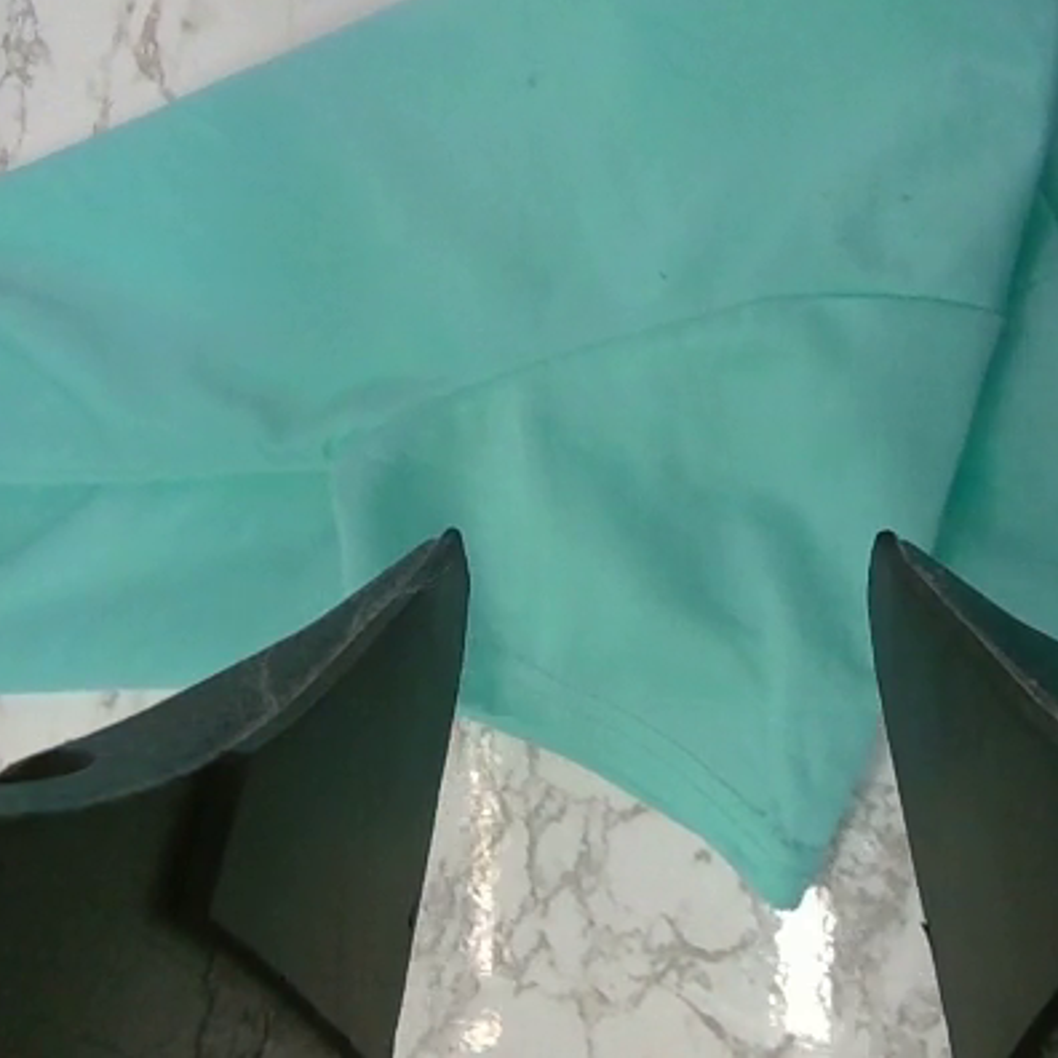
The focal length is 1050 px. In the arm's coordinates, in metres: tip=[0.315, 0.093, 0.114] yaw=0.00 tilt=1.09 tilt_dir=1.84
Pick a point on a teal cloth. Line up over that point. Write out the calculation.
Teal cloth: pixel (722, 241)
Spot straight below the gripper: (871, 572)
Offset right in the picture ≈ -0.033 m
Offset up in the picture ≈ 0.081 m
Picture right, in the arm's axes = (cos(yaw), sin(yaw)) = (cos(0.00), sin(0.00)) = (1.000, 0.000)
Picture up, in the arm's axes = (-sin(yaw), cos(yaw)) = (0.000, 1.000)
Move = offset right × picture right + offset up × picture up = -0.033 × (1.000, 0.000) + 0.081 × (0.000, 1.000) = (-0.033, 0.081) m
New position = tip + move = (0.315, 0.093) + (-0.033, 0.081) = (0.282, 0.174) m
Length of the move = √((-0.033)² + 0.081²) = 0.087 m
Lined up already (within 0.02 m)? 0.087 ≥ 0.02, so no
